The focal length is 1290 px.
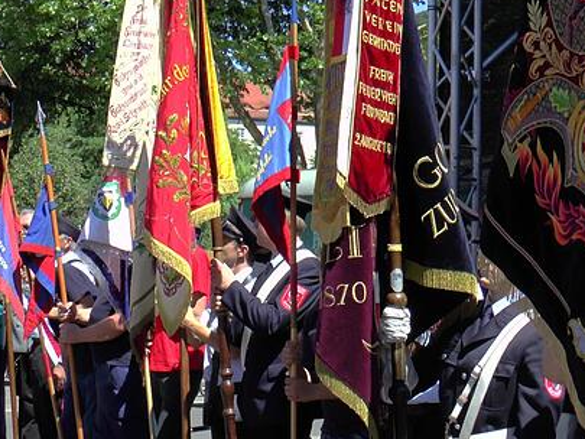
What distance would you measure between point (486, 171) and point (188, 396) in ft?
10.2

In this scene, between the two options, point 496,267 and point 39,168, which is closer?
point 496,267

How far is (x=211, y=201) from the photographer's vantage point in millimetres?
7080

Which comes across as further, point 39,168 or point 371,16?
point 39,168

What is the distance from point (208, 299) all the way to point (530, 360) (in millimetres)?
3695

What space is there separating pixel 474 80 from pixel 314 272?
3280 mm

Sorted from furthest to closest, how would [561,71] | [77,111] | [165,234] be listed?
1. [77,111]
2. [165,234]
3. [561,71]

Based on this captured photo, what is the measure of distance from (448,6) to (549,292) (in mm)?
5554

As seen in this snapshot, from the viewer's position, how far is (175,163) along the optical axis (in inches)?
277

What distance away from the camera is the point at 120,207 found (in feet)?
27.5

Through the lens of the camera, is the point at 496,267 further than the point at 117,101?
No

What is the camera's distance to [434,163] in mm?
4985

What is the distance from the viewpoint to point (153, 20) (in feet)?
26.0

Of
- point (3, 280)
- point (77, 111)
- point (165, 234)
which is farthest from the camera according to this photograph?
point (77, 111)

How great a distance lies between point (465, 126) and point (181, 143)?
2.90 meters

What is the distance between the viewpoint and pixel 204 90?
7.31m

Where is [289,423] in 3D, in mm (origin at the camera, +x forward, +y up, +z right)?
(6635, -1053, -15)

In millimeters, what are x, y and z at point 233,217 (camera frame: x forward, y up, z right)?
(7486, 12, -342)

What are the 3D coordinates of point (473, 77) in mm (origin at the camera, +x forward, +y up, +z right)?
(9195, 1014, 1287)

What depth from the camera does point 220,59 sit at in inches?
1048

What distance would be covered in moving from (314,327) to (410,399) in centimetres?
63

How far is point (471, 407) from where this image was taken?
191 inches

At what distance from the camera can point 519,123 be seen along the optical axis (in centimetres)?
418
